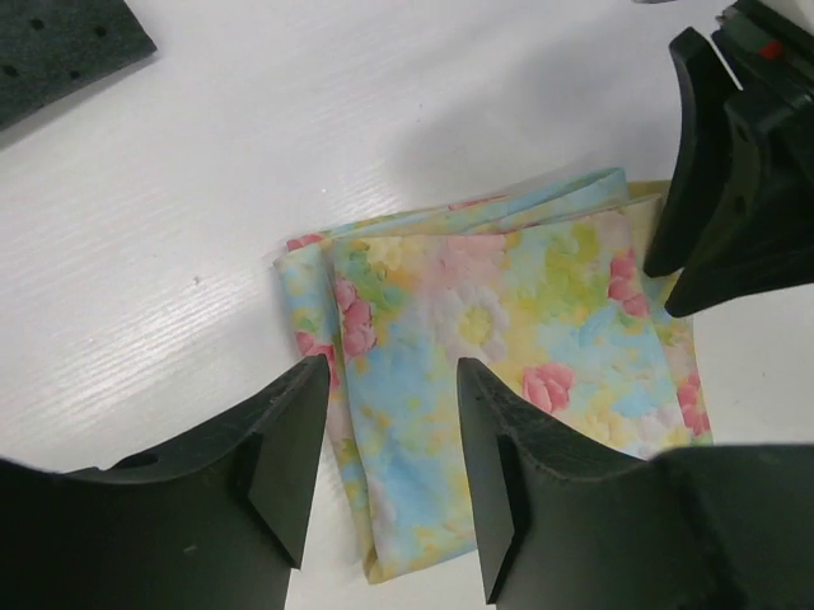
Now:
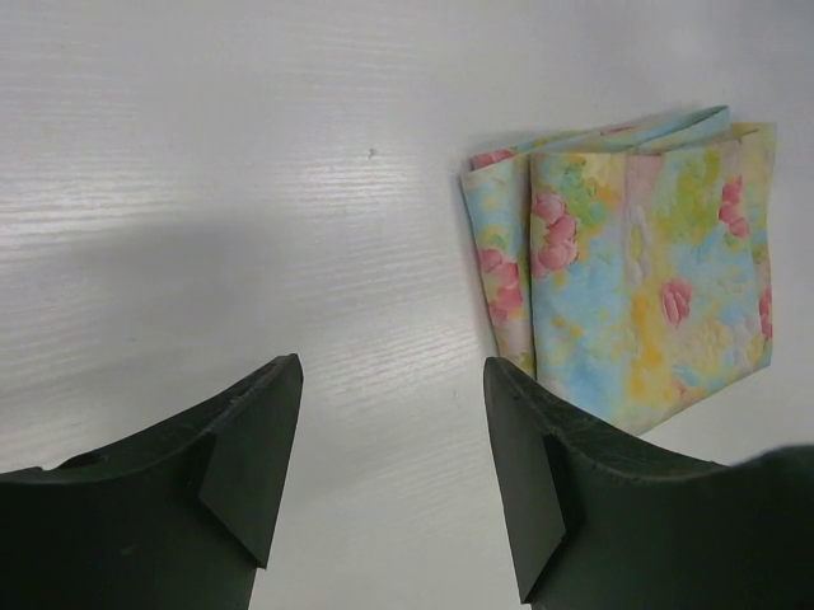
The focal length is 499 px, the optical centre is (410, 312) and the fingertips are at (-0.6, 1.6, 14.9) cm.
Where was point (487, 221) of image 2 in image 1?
[295, 305]
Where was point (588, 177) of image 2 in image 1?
[375, 261]
